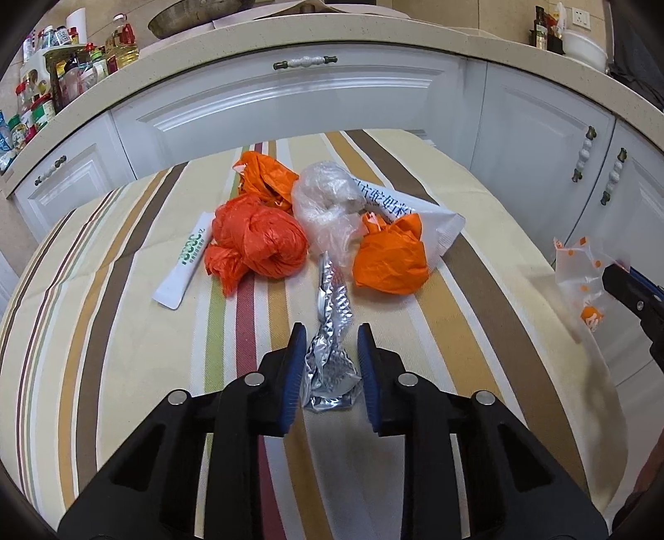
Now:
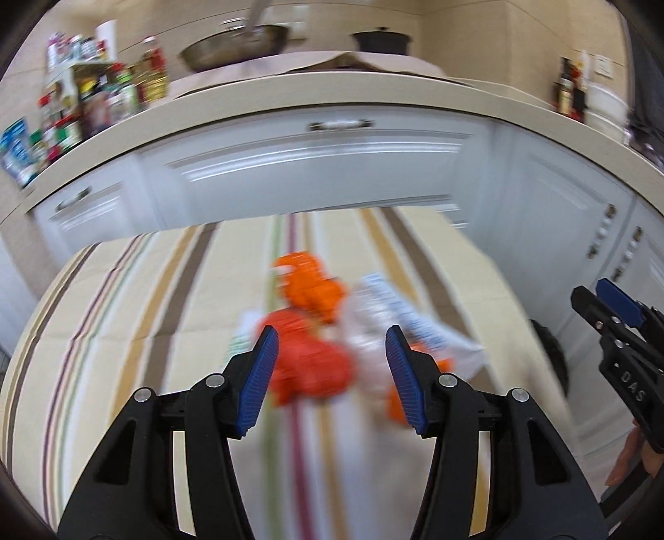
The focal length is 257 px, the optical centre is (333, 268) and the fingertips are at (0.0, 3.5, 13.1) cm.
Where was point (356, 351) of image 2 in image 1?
[315, 222]
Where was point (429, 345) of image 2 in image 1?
[396, 213]
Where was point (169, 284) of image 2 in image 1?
[137, 217]
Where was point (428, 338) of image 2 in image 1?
[393, 206]
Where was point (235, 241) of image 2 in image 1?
[203, 170]
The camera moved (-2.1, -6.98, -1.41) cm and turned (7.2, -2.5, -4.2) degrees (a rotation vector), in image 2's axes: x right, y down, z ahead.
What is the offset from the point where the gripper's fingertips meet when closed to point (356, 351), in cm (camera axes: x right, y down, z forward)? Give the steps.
Same point in image 1: (315, 222)
Lens distortion: small
Corrected for the turn = (315, 222) rotated by (-7.2, 2.5, 4.2) degrees = (329, 254)
Disparity in y = 254 - 351 = -97 px
Pixels from centre = 254 - 268 = -14 px
Depth = (focal length * move down - pixels from centre * move ahead) / disparity = (257 * (-6.98) - (-14) * (-1.41)) / (-97) = (-1793.86 - 19.74) / (-97) = -1813.6 / (-97) = 18.7 cm
Right of the camera ~ 1.8 cm
Down from the camera ~ 6.3 cm
Offset = (right, down, depth) - fingertips = (1.8, 6.3, 18.7) - (0.0, 3.5, 13.1) = (1.8, 2.8, 5.6) cm
Is that point where the fingertips would close? no
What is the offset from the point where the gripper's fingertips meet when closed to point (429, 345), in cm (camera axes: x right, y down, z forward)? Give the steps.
Same point in image 1: (396, 213)
Lens distortion: too large to triangulate
Estimated depth ~ 17.6 cm
Right of the camera ~ 7.2 cm
Down from the camera ~ 5.7 cm
Offset = (right, down, depth) - fingertips = (7.2, 5.7, 17.6) - (0.0, 3.5, 13.1) = (7.2, 2.2, 4.5) cm
Is that point where the fingertips would close? no
